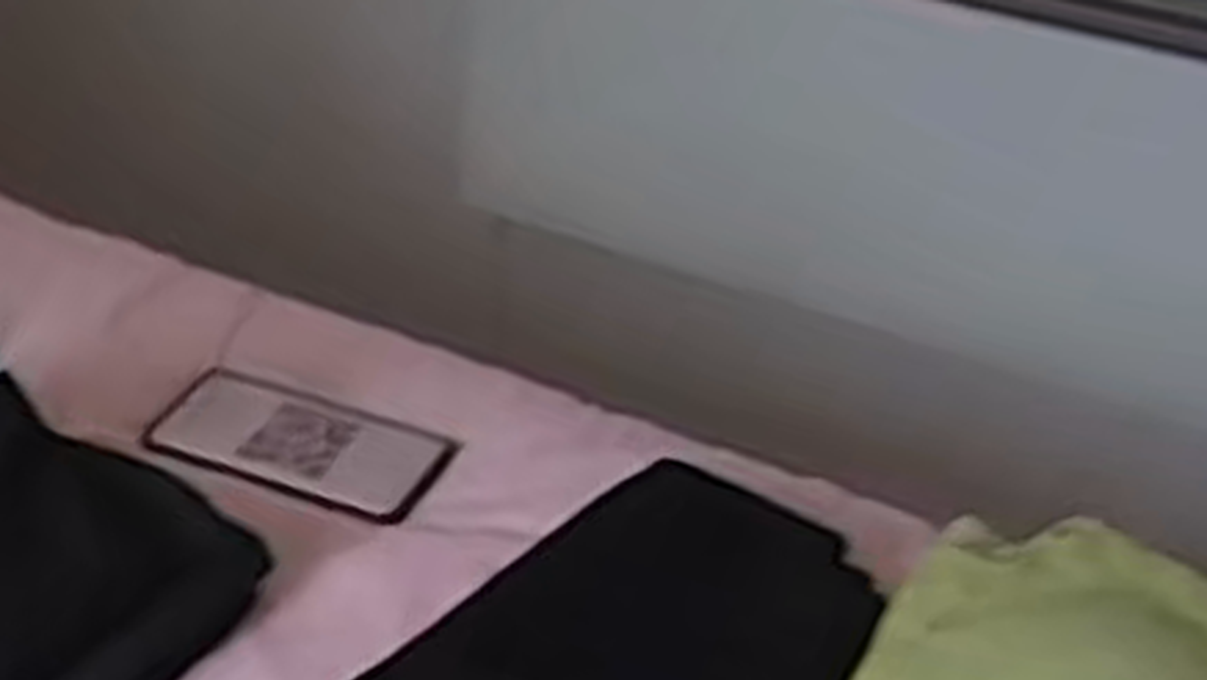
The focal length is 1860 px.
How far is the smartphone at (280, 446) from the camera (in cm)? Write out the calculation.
Edge pixels: (172, 401), (433, 484)
Physical span across the view ~ 15.3 cm
Apparent span = sqrt((433 - 172)**2 + (484 - 401)**2) = 274 px
Distance = focal length * physical span / apparent span = 1860 * 15.3 / 274 = 103.9 cm
